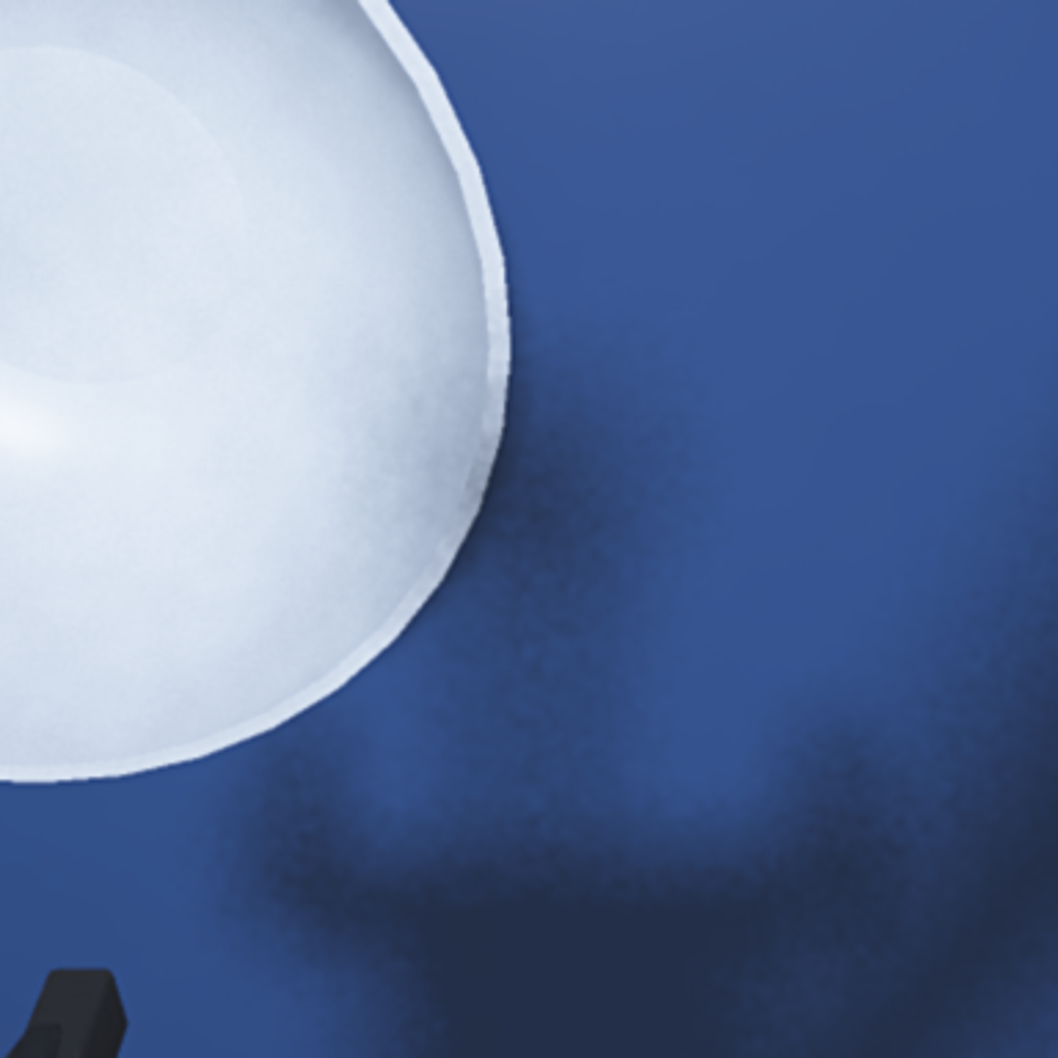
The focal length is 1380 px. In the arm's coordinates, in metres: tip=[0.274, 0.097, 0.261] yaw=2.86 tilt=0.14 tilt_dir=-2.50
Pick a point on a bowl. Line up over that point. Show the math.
Bowl: pixel (183, 370)
Going straight down, the gripper lands at: (540, 373)
Offset right in the picture ~ -0.069 m
Offset up in the picture ~ 0.005 m
Picture right, in the arm's axes = (cos(yaw), sin(yaw)) = (cos(2.86), sin(2.86)) = (-0.961, 0.278)
Picture up, in the arm's axes = (-sin(yaw), cos(yaw)) = (-0.278, -0.961)
Move = offset right * picture right + offset up * picture up = -0.069 * (-0.961, 0.278) + 0.005 * (-0.278, -0.961) = (0.065, -0.024) m
New position = tip + move = (0.274, 0.097) + (0.065, -0.024) = (0.339, 0.073) m
Distance to move = sqrt(0.065**2 + (-0.024)**2) = 0.069 m
Lined up already (within 0.02 m)? 0.069 >= 0.02, so no
